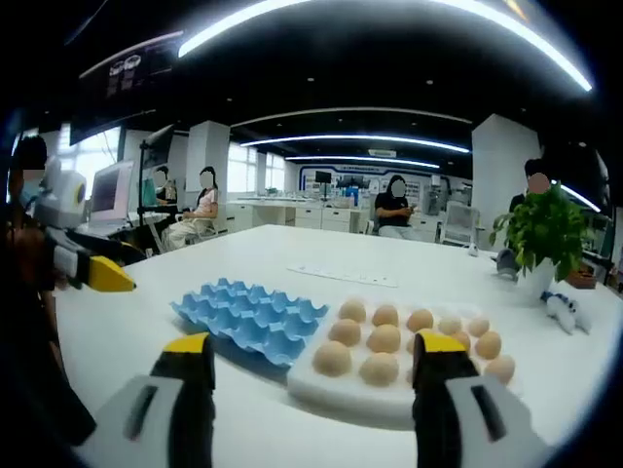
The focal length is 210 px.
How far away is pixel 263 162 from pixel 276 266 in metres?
5.83

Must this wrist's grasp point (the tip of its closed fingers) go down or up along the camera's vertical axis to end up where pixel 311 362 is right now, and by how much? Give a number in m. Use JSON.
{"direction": "down", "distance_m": 0.078}

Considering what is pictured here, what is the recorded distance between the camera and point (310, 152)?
5559 millimetres

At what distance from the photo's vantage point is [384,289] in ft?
1.47

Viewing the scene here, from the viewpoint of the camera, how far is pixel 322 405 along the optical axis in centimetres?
16.3

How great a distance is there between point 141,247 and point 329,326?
87.42 inches

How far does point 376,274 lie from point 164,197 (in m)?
2.88

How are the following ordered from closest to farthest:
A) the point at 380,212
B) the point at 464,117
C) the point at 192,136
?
the point at 380,212 → the point at 464,117 → the point at 192,136

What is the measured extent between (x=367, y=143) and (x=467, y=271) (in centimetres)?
551.9

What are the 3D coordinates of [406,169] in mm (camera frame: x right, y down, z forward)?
(2644, -2046, 5180)

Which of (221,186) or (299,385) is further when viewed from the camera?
(221,186)

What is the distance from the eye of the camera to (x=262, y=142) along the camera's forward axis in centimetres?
521.6

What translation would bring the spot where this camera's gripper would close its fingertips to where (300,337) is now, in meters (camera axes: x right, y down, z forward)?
(-0.029, 0.067, 0.108)

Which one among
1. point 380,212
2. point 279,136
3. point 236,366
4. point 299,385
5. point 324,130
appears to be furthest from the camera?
point 279,136

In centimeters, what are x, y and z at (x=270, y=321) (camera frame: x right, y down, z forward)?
(-6.6, 12.1, 28.6)

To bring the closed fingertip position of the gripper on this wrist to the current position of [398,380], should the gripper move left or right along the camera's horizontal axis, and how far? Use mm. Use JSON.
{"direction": "right", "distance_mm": 76}

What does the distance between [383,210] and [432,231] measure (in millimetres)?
742

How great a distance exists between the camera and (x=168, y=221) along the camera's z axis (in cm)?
200.5

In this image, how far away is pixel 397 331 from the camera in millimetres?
222

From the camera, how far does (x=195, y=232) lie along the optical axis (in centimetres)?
202.1

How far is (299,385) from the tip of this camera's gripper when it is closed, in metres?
0.10

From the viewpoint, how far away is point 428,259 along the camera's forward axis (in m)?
0.68

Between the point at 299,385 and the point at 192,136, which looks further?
the point at 192,136

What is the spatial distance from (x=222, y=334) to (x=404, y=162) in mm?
6077

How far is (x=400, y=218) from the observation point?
2.18 m

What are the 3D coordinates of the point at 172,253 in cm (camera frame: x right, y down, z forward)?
(-50.2, 4.7, 60.0)

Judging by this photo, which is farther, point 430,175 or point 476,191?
point 430,175
